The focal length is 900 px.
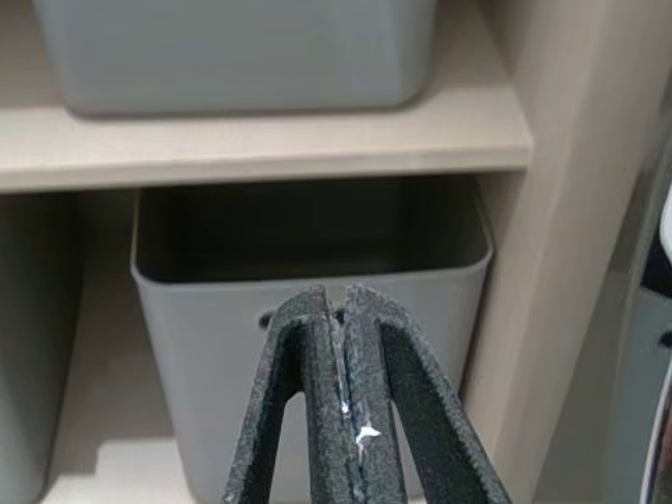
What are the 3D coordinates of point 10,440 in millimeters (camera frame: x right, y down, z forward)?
(-287, 165, 762)

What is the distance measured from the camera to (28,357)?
795 millimetres

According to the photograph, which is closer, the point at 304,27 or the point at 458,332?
the point at 304,27

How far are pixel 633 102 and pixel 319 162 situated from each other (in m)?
0.183

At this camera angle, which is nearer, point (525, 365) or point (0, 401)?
point (525, 365)

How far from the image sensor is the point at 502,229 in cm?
64.3

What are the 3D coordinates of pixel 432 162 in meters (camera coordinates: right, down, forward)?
(0.058, -0.054, 0.572)

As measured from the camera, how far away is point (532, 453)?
681 millimetres

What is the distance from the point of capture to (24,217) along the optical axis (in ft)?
2.574

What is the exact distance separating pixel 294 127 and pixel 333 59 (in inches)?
1.96

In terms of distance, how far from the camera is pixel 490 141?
22.48 inches

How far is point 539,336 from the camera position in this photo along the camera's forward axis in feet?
1.974

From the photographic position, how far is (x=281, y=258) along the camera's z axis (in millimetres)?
973

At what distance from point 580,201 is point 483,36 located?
0.170m

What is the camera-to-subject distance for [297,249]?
979 millimetres

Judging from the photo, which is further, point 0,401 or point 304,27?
point 0,401

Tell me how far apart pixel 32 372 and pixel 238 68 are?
0.397m

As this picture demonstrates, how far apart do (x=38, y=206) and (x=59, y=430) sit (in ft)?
0.766

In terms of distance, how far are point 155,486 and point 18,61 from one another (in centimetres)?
43.3

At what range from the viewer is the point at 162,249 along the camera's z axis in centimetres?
75.4

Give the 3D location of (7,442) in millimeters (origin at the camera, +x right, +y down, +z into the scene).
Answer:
(-289, 166, 761)
